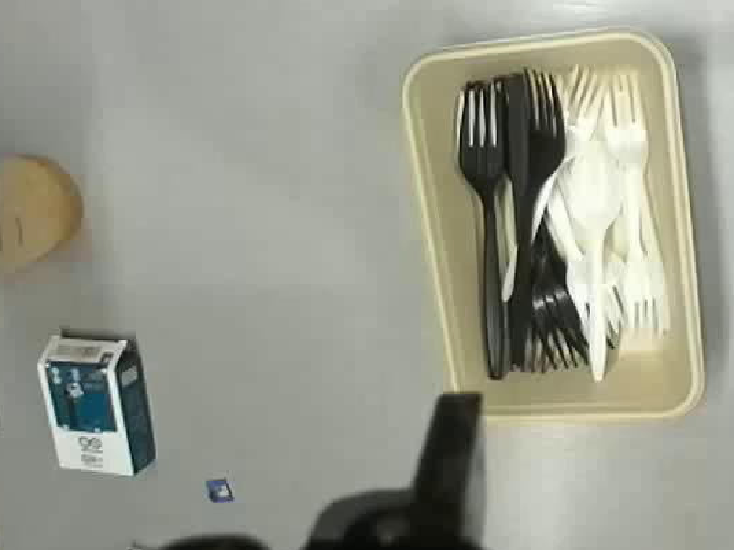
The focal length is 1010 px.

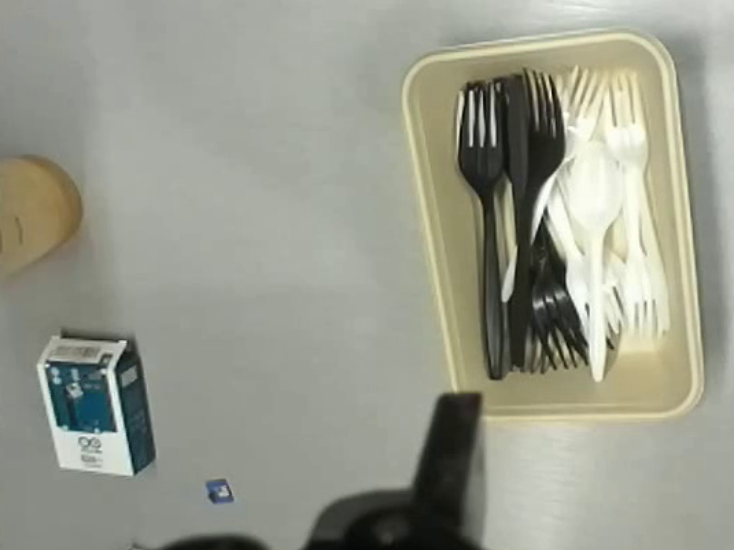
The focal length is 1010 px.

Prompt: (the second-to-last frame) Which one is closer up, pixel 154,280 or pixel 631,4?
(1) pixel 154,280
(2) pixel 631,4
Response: (2)

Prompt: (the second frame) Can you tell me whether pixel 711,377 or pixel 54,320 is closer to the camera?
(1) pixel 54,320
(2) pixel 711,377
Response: (2)

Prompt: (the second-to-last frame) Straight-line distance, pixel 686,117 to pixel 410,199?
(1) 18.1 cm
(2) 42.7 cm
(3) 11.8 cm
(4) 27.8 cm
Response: (1)

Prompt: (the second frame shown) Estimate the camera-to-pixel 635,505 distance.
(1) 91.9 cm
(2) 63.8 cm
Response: (2)

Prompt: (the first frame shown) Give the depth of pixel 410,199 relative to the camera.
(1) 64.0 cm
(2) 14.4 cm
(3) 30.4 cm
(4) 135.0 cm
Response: (1)

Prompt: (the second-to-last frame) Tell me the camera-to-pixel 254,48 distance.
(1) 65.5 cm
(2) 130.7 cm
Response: (1)

